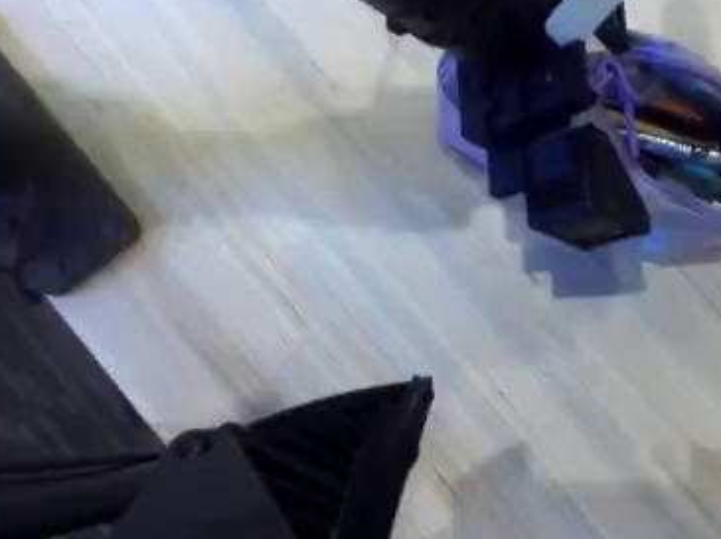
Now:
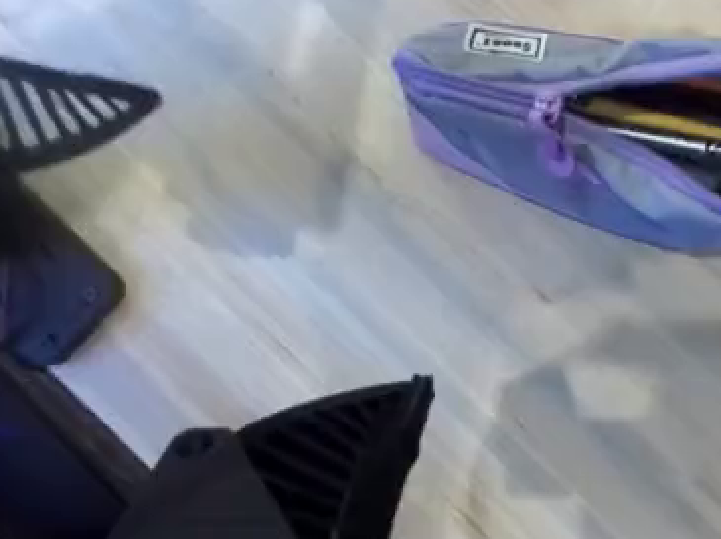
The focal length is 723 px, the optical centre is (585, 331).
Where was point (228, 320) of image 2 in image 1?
[236, 269]
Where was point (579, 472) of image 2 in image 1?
[548, 439]
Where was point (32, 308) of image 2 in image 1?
[47, 236]
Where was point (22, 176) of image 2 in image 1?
[57, 115]
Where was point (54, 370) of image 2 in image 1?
[53, 300]
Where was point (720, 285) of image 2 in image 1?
[686, 283]
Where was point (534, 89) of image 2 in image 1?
hidden
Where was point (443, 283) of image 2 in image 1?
[443, 256]
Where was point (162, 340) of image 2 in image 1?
[168, 281]
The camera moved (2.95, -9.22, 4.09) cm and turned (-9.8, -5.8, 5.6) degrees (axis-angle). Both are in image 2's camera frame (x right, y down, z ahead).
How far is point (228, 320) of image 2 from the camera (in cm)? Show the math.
Same point in image 1: (236, 269)
Lens distortion: small
Corrected for the turn = (236, 269) rotated by (9.8, 5.8, -5.6) degrees = (305, 178)
Parallax in y = 178 - 320 = -142 px
Pixels from centre = 178 - 331 = -153 px
Depth = (focal length · move down - pixels from centre · move ahead) / parallax = (723 · (-9.22) - (-153) · 4.09) / (-142) = (-6666.06 - (-625.77)) / (-142) = -6040.29 / (-142) = 42.5 cm
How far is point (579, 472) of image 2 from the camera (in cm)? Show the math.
Same point in image 1: (548, 439)
Lens distortion: small
Corrected for the turn = (548, 439) rotated by (9.8, 5.8, -5.6) degrees = (626, 314)
Parallax in y = 314 - 472 = -158 px
Pixels from centre = 314 - 331 = -17 px
Depth = (focal length · move down - pixels from centre · move ahead) / parallax = (723 · (-9.22) - (-17) · 4.09) / (-158) = (-6666.06 - (-69.53)) / (-158) = -6596.53 / (-158) = 41.8 cm
